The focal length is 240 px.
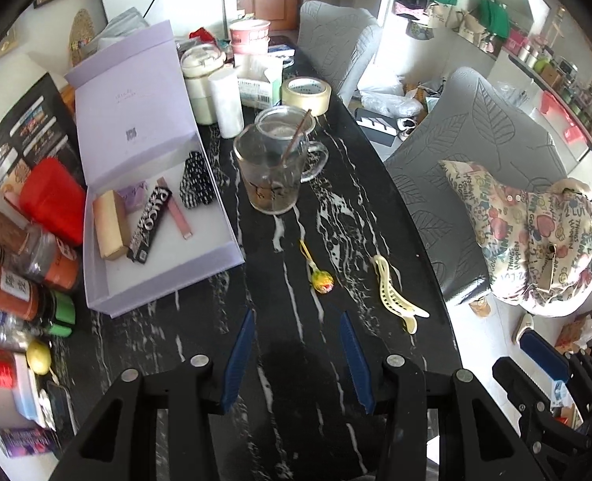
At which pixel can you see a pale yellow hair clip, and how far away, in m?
(394, 296), 0.286 m

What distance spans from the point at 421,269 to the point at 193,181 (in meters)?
0.359

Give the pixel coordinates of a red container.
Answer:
(51, 199)

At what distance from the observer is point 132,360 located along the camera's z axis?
0.244 meters

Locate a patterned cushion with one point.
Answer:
(532, 229)

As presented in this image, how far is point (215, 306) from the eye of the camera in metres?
0.287

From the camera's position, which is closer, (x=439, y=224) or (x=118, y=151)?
(x=118, y=151)

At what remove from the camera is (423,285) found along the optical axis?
12.23 inches

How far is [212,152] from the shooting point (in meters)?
0.402

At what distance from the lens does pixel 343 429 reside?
0.225 metres

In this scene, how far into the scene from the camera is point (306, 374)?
256mm

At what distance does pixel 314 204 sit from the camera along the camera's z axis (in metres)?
0.359

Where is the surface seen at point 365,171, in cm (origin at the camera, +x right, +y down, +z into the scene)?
(11.9, -11.9, 39.5)

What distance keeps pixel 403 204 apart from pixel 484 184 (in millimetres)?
156

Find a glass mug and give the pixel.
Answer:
(274, 171)

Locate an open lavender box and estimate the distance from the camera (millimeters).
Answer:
(161, 251), 311 millimeters

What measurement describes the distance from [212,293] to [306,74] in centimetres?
60.4

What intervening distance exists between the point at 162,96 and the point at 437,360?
59.4cm

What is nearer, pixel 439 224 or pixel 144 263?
pixel 144 263

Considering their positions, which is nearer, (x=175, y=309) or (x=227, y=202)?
(x=175, y=309)

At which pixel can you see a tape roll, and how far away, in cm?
[305, 96], 41.3 cm

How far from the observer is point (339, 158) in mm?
406

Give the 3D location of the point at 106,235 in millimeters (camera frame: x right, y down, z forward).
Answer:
(-276, -12, 273)
